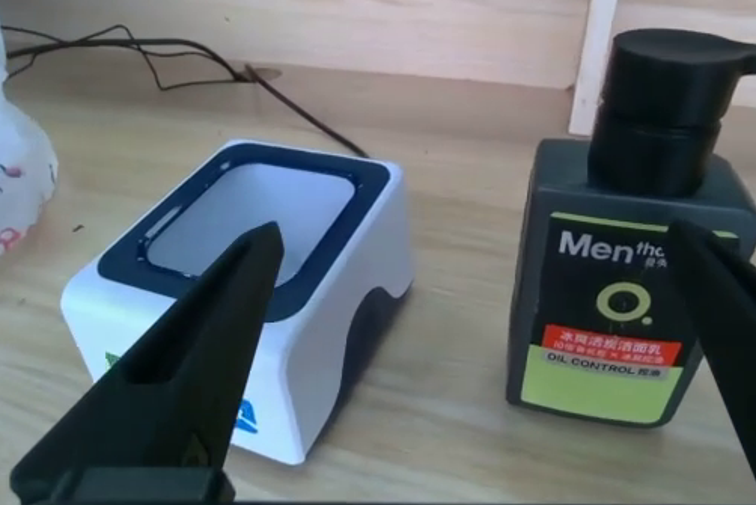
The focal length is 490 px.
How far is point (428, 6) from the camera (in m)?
0.471
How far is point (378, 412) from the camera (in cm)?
19.7
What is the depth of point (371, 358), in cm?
21.9
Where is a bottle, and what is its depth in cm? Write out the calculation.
Position in the image: (604, 356)
Opposite edges: (575, 416), (701, 34)
Span in the image = √((701 − 575)² + (416 − 34)²) = 402 px
True span ≈ 13.4 cm
Depth = focal length × true span / span in the image = 490 × 13.4 / 402 = 16.3 cm
